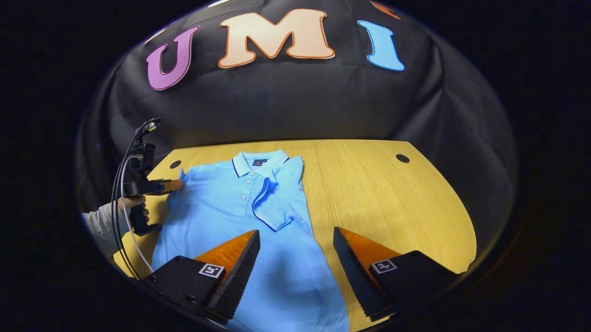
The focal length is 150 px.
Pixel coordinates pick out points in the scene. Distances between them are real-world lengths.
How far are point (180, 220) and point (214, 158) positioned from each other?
0.947 feet

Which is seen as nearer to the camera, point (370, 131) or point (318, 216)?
point (318, 216)

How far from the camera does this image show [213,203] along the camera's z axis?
0.312 m

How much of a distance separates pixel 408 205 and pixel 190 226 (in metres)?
0.512

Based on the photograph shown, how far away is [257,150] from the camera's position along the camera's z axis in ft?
1.672

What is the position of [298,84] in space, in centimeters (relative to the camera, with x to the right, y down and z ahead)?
(0.9, -30.2, 39.1)

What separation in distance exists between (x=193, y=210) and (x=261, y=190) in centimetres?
18.5

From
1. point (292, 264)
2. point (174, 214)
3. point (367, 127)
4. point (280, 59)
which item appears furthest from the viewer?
point (367, 127)

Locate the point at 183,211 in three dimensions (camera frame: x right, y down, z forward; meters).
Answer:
(-0.281, 0.119, 0.277)

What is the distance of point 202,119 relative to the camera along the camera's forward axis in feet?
1.467

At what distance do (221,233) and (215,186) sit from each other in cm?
16.7

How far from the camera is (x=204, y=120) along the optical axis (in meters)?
0.453

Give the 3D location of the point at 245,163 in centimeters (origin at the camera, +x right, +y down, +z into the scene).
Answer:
(-15.6, -2.0, 43.6)

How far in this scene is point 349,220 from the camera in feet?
0.892

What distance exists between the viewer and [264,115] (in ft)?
1.540

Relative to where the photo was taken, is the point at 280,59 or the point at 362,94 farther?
the point at 362,94

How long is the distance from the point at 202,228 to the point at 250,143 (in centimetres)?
39.9

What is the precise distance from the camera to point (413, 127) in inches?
19.99

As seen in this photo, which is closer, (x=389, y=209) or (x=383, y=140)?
(x=389, y=209)

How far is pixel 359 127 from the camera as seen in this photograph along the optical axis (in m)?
0.515

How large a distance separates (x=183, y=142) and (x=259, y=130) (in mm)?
363

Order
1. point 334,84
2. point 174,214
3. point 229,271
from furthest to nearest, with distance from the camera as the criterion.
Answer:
1. point 334,84
2. point 174,214
3. point 229,271

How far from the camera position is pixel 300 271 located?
187 millimetres
